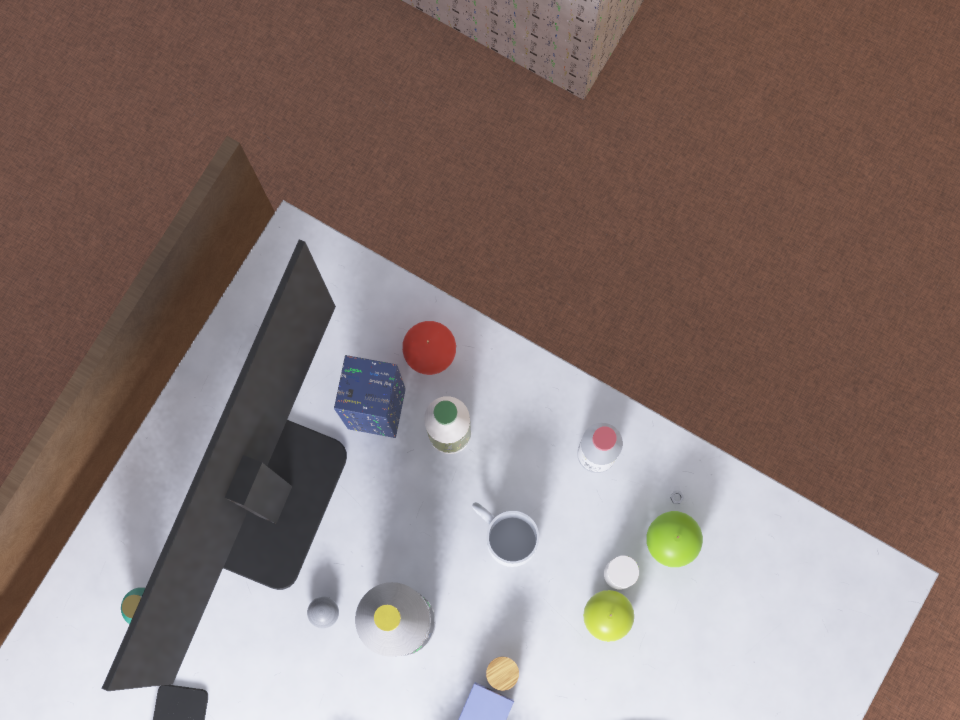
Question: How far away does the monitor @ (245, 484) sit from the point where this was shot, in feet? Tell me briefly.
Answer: Estimated at 6 feet.

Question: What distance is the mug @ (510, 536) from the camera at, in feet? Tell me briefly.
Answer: The depth is 7 feet.

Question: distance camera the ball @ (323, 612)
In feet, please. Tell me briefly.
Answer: About 7 feet from the camera.

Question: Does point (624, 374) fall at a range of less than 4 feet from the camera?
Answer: Nope

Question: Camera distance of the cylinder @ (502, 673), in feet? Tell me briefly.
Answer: It's roughly 6 feet from the lens.

